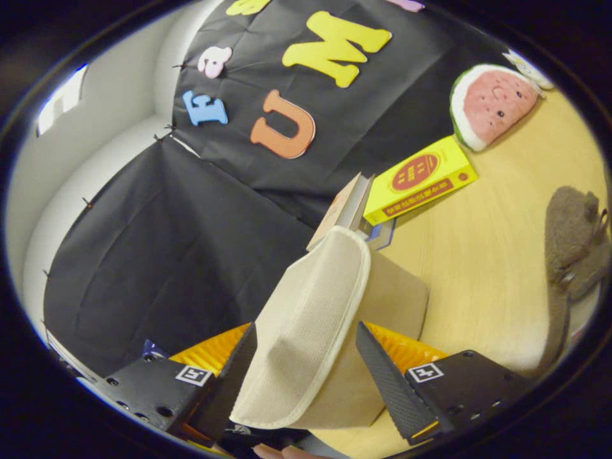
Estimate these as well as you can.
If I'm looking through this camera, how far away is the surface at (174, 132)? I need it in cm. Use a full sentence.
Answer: The scene depth at the surface at (174, 132) is 115.4 cm.
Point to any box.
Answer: (398, 287)
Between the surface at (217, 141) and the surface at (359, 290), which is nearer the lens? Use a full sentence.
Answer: In the comparison between the surface at (359, 290) and the surface at (217, 141), the closer to the camera is the surface at (359, 290).
